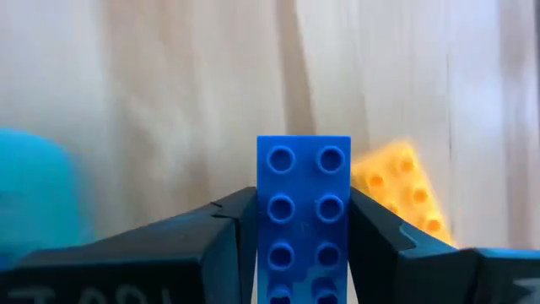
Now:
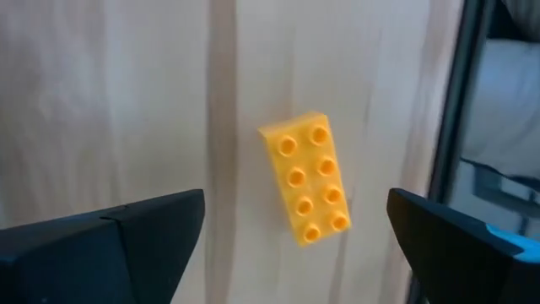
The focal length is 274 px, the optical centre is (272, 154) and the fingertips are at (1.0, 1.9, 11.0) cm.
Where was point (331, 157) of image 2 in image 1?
[422, 183]
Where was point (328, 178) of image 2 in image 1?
[424, 207]
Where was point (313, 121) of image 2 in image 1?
[398, 148]
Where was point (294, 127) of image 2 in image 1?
[379, 157]
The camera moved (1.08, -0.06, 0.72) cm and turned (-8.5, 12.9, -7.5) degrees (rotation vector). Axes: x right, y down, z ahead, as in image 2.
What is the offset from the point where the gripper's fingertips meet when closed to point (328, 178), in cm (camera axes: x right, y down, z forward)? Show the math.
Match in image 1: (424, 207)
Lens distortion: small
With the camera's turn undone = (424, 207) rotated by (8.5, -12.9, 7.5) degrees = (345, 176)
Disparity in x = 345 − 328 = 17 px
Pixels from centre = 345 − 272 = 73 px
Depth = (focal length × move right − pixels from centre × move ahead) / disparity = (274 × 1.08 − 73 × 0.72) / 17 = (295.92 − 52.56) / 17 = 243.36 / 17 = 14.3 cm
Right of the camera = (x − centre x) × depth / focal length = (328 − 272) × 14.3 / 274 = 2.9 cm
Down from the camera = (y − centre y) × depth / focal length = (178 − 154) × 14.3 / 274 = 1.3 cm
From the fingertips = (right, down, depth) − fingertips = (2.9, 1.3, 14.3) − (1.0, 1.9, 11.0) = (1.9, -0.6, 3.3) cm
If I closed now, would that point be between the fingertips? no
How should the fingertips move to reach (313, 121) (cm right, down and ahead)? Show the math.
Match in image 1: (398, 148)
Lens distortion: small
With the camera's turn undone = (398, 148) rotated by (8.5, -12.9, 7.5) degrees = (332, 120)
Disparity in x = 332 − 313 = 19 px
Pixels from centre = 332 − 272 = 60 px
Depth = (focal length × move right − pixels from centre × move ahead) / disparity = (274 × 1.08 − 60 × 0.72) / 19 = (295.92 − 43.2) / 19 = 252.72 / 19 = 13.3 cm
Right of the camera = (x − centre x) × depth / focal length = (313 − 272) × 13.3 / 274 = 2.0 cm
Down from the camera = (y − centre y) × depth / focal length = (121 − 154) × 13.3 / 274 = -1.6 cm
From the fingertips = (right, down, depth) − fingertips = (2.0, -1.6, 13.3) − (1.0, 1.9, 11.0) = (1.0, -3.5, 2.3) cm
If I closed now, would that point be between the fingertips? no
